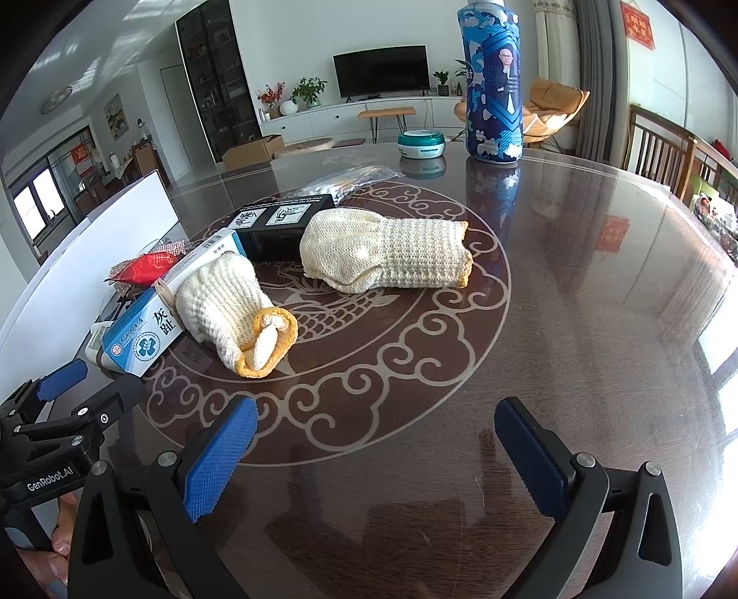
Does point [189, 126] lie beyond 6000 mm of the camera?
no
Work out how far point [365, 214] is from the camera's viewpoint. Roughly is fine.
168 mm
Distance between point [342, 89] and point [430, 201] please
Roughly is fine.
2598 mm
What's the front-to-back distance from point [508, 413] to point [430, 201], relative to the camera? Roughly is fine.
156 mm
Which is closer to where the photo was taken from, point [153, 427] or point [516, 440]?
point [516, 440]
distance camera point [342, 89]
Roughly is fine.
1942 mm
